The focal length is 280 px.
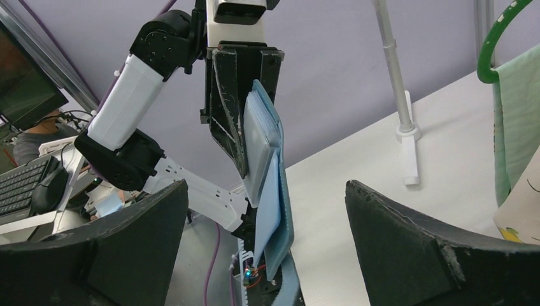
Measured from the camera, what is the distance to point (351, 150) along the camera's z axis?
0.778m

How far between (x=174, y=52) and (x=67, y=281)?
1.065 ft

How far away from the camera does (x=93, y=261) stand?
69mm

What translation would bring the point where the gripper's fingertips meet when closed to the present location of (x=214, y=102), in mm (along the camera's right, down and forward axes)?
(-55, -71, 140)

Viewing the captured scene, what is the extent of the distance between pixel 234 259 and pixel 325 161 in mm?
364

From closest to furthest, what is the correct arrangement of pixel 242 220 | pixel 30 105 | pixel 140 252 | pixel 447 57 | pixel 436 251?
1. pixel 436 251
2. pixel 140 252
3. pixel 242 220
4. pixel 30 105
5. pixel 447 57

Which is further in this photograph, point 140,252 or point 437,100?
point 437,100

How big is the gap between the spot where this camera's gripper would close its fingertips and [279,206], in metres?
0.062

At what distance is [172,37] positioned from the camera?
1.070 feet

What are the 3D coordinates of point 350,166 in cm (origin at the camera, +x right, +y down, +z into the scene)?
(21.7, 3.4, 72.9)

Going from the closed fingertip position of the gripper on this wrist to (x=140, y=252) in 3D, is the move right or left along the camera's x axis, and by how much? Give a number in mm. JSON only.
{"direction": "left", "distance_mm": 42}

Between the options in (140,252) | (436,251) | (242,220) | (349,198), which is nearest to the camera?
(436,251)

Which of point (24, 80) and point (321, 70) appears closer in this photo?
point (24, 80)

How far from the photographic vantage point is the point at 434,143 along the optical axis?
654mm

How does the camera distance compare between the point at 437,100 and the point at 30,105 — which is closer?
the point at 30,105

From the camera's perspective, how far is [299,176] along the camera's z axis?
0.802 meters

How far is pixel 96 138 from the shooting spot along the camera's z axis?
43.3 centimetres

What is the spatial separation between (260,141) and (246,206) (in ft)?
1.163

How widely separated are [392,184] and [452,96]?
1.112 ft

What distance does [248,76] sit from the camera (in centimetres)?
28.2

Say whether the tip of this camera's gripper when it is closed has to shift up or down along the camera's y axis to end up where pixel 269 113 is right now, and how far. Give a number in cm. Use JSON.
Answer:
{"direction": "up", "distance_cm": 5.1}

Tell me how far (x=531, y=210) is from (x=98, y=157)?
55.3 centimetres

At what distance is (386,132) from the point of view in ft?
2.508

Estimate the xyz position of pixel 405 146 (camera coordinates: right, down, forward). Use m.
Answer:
(0.333, -0.017, 0.665)

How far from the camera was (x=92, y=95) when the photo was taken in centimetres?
69.6

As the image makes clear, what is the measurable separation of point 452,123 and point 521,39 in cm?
27.3

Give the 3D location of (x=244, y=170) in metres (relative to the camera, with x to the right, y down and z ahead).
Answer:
(-0.024, 0.016, 0.266)
